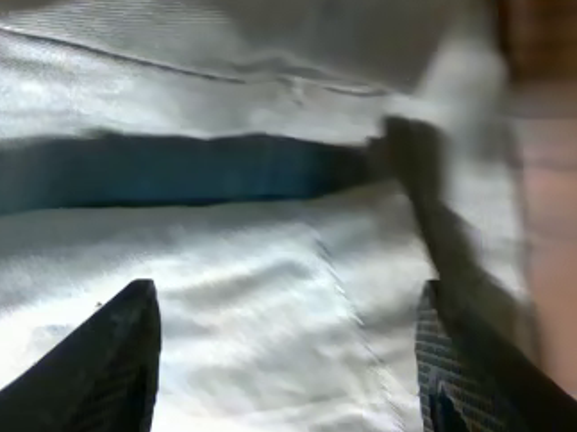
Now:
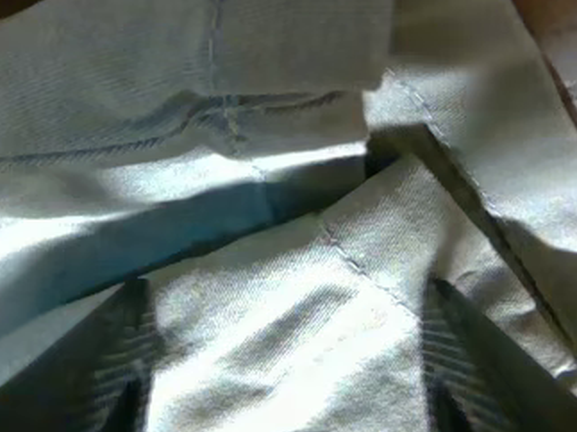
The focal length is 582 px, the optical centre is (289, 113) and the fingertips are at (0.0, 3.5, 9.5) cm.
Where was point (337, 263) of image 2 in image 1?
[309, 243]
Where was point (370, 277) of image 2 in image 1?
[330, 265]
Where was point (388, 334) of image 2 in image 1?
[324, 314]
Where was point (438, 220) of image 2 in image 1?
[401, 238]
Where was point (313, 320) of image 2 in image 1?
[269, 285]
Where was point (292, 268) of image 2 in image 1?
[271, 235]
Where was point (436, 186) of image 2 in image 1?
[408, 209]
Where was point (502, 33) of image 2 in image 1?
[491, 98]
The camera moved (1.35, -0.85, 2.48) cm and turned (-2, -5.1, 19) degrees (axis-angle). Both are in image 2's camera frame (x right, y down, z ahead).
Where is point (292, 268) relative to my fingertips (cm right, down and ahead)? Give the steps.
Same point in image 1: (271, 235)
Lens distortion: small
Corrected for the turn = (271, 235) rotated by (2, 5.1, -19) degrees = (359, 205)
Shift in x = 359 − 292 = 67 px
Pixels from centre = 359 − 289 = 70 px
Depth = (focal length × move right − pixels from centre × move ahead) / shift = (582 × 1.35 − 70 × 2.48) / 67 = (785.7 − 173.6) / 67 = 612.1 / 67 = 9.1 cm
Right of the camera = (x − centre x) × depth / focal length = (292 − 289) × 9.1 / 582 = 0.0 cm
Down from the camera = (y − centre y) × depth / focal length = (268 − 113) × 9.1 / 582 = 2.4 cm
Offset = (right, down, depth) − fingertips = (0.0, 2.4, 9.1) − (0.0, 3.5, 9.5) = (0.0, -1.1, -0.4) cm
Between the fingers? maybe
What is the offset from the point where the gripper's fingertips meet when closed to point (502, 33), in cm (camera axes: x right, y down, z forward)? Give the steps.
Same point in image 1: (491, 98)
Lens distortion: small
Corrected for the turn = (491, 98) rotated by (2, 5.1, -19) degrees = (531, 1)
Shift in y = 1 − 33 = -32 px
Pixels from centre = 1 − 113 = -112 px
Depth = (focal length × move down − pixels from centre × move ahead) / shift = (582 × (-0.85) − (-112) × 2.48) / (-32) = (-494.7 − (-277.76)) / (-32) = -216.94 / (-32) = 6.8 cm
Right of the camera = (x − centre x) × depth / focal length = (502 − 289) × 6.8 / 582 = 2.5 cm
Down from the camera = (y − centre y) × depth / focal length = (33 − 113) × 6.8 / 582 = -0.9 cm
Offset = (right, down, depth) − fingertips = (2.5, -0.9, 6.8) − (0.0, 3.5, 9.5) = (2.5, -4.4, -2.7) cm
Between the fingers? no
